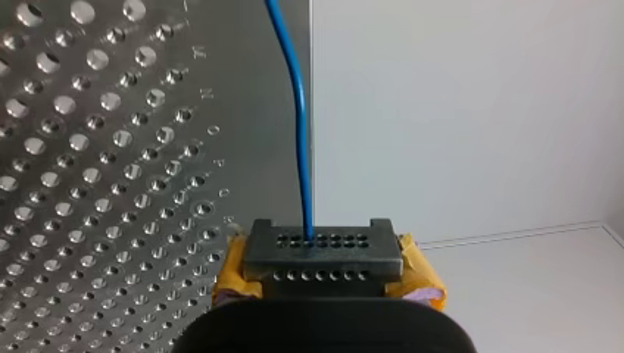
checking depth order, point [220, 178] or point [119, 22] nearer the camera?
Point [119, 22], I think.

whats closer to the camera point [265, 266] or point [195, 113]
Point [265, 266], by the look of it.

How far does point [208, 180] lie from the point of view of this shot? Give it in inches.
Around 9.4 in.

